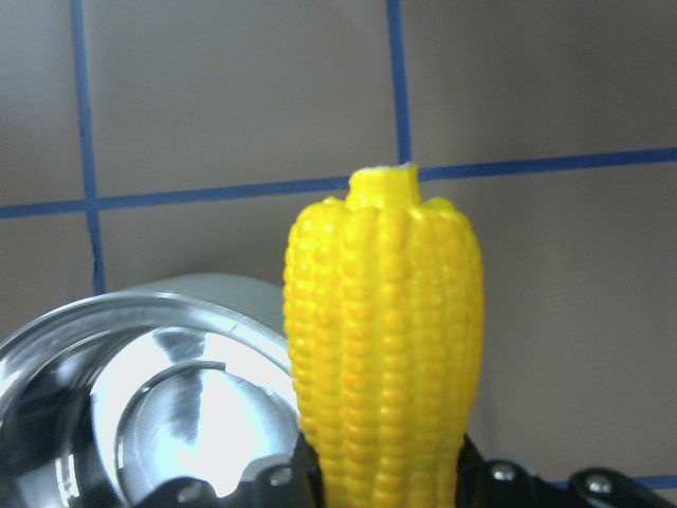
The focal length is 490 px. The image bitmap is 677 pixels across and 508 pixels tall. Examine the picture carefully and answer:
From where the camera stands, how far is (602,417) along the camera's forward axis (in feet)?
1.24

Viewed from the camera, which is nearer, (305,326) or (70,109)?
(305,326)

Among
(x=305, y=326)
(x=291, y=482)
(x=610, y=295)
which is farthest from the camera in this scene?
(x=610, y=295)

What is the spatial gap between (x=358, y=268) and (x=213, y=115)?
292 mm

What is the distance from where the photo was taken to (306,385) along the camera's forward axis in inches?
5.19

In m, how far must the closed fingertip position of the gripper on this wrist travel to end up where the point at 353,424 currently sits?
0.04

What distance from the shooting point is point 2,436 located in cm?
26.3

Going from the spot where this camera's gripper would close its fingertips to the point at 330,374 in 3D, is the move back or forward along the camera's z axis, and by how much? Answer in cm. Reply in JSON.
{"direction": "back", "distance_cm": 3.2}

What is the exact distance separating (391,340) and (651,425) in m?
0.35

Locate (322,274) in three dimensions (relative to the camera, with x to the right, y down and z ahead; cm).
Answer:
(-0.5, 0.5, 12.7)

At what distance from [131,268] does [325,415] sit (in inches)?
11.81

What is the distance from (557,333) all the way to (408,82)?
22.3 centimetres

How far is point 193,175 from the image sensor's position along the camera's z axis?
0.37 metres

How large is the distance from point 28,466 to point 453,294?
11.17 inches

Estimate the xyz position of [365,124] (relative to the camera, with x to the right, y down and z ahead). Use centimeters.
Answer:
(1.8, -9.6, 36.4)

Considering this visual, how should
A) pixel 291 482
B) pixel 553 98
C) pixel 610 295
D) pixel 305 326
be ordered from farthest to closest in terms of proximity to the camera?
pixel 610 295, pixel 553 98, pixel 305 326, pixel 291 482

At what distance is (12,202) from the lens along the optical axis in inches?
15.19

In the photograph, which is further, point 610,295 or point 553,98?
point 610,295

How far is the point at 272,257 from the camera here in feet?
1.21

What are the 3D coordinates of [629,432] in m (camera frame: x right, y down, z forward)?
(0.221, 0.136, 0.375)

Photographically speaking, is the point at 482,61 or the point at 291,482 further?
the point at 482,61

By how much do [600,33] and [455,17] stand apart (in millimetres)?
105

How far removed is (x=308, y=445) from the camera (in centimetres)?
12.9

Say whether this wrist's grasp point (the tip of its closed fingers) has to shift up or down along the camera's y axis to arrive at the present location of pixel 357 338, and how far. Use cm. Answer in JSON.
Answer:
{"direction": "up", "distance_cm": 3.6}

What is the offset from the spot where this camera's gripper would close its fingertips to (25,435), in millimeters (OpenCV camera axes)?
(-190, 45, 116)

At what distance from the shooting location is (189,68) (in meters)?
0.38

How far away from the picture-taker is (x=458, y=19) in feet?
1.19
